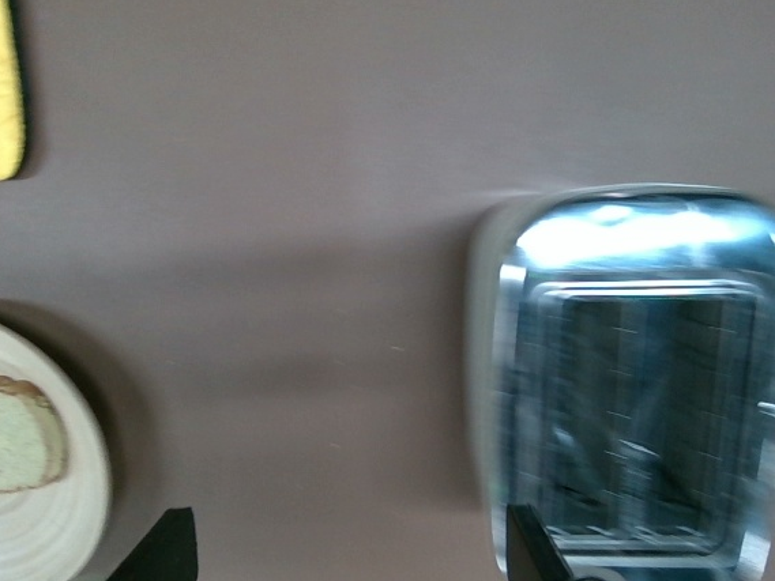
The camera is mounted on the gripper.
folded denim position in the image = folded denim not found
